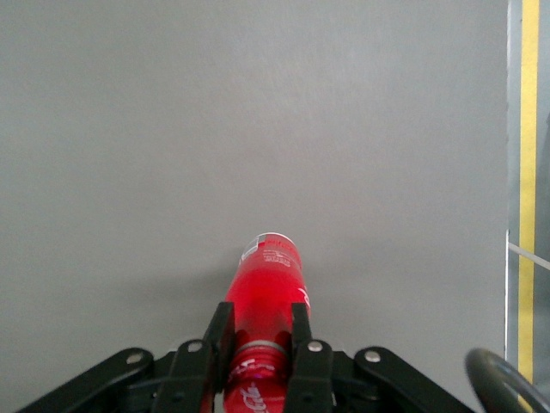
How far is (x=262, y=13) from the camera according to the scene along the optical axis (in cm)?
37.6

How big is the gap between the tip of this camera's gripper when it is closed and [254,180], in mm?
261

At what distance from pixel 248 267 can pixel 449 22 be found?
0.38 m

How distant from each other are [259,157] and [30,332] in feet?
1.19

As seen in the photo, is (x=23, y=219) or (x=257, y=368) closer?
(x=257, y=368)

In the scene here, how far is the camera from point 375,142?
15.75 inches

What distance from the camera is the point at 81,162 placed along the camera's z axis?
1.280 feet

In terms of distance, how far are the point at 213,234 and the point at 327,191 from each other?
0.15 m

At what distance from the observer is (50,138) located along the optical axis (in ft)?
1.26

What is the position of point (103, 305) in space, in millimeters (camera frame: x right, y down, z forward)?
(-221, 123, 413)

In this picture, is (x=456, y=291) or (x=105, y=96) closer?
(x=105, y=96)

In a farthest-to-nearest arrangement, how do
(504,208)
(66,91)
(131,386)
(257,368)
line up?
1. (504,208)
2. (66,91)
3. (257,368)
4. (131,386)

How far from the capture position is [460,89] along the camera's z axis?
1.299ft

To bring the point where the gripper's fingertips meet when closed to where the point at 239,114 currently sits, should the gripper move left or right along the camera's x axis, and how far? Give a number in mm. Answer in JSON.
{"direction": "left", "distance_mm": 37}

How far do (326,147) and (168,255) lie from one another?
0.766ft

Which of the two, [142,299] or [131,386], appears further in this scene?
[142,299]

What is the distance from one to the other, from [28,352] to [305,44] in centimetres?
51.3

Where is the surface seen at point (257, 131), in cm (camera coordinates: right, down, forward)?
(-2.6, -9.0, 39.3)

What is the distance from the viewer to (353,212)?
0.41 metres

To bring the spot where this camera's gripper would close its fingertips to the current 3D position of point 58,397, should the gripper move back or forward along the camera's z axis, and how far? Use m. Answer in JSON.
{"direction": "back", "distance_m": 0.067}

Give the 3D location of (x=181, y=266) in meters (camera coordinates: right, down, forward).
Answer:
(-0.121, 0.074, 0.411)

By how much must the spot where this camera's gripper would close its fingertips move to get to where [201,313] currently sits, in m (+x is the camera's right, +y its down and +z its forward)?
(-0.089, 0.082, 0.264)

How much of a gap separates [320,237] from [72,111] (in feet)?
1.08

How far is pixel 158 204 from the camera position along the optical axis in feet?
1.31

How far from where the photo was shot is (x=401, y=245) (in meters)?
0.42

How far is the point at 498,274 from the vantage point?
1.404ft

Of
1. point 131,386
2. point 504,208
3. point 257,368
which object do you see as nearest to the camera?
point 131,386
